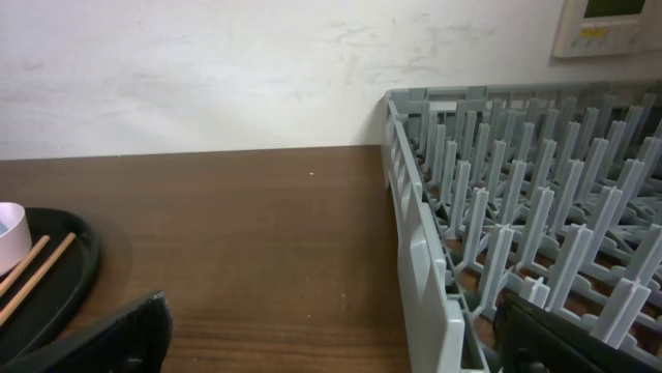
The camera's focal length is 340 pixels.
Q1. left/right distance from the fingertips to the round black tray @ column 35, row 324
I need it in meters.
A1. left 0.263m

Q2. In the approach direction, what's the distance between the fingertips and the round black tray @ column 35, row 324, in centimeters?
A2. 14.6cm

